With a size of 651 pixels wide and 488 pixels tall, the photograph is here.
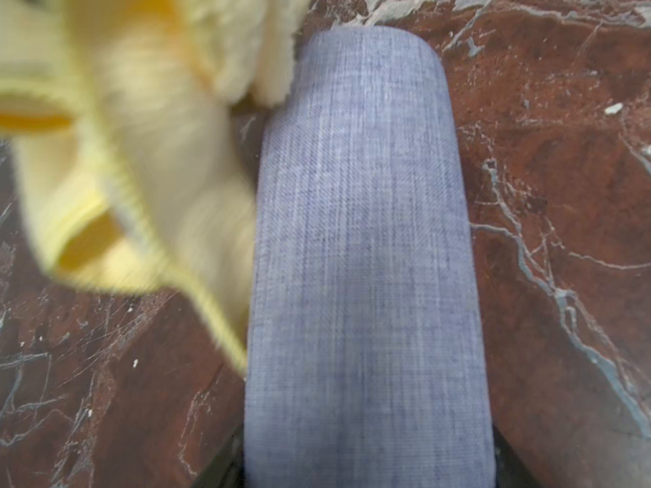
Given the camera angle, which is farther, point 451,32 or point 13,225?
point 13,225

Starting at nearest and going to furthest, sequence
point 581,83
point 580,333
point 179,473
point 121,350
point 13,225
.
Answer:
point 580,333, point 581,83, point 179,473, point 121,350, point 13,225

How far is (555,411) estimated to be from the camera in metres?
0.09

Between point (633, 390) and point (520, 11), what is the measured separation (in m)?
0.13

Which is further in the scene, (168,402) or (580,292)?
(168,402)

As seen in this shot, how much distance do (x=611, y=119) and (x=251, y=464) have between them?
0.14 metres

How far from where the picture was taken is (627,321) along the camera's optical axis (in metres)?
0.09

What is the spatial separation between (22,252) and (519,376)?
0.29 meters

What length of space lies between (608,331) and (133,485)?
0.594 feet

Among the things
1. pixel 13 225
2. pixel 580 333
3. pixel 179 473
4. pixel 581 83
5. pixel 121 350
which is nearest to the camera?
pixel 580 333

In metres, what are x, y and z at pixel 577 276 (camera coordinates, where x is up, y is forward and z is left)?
(-0.009, 0.094, -0.076)

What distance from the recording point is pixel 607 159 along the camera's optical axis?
0.10 metres

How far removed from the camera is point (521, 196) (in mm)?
108

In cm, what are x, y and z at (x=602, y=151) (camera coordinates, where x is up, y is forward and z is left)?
(2.8, 10.0, -9.0)

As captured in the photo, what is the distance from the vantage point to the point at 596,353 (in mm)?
86

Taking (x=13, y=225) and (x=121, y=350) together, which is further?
(x=13, y=225)

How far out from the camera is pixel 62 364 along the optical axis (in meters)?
0.19

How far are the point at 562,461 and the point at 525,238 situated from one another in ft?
0.20

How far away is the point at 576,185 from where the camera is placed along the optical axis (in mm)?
101

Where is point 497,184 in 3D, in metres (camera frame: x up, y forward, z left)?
(0.020, 0.113, -0.061)

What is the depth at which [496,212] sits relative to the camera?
11.0 cm

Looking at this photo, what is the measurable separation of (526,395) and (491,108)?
9.4cm

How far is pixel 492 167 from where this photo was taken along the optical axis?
0.12 m
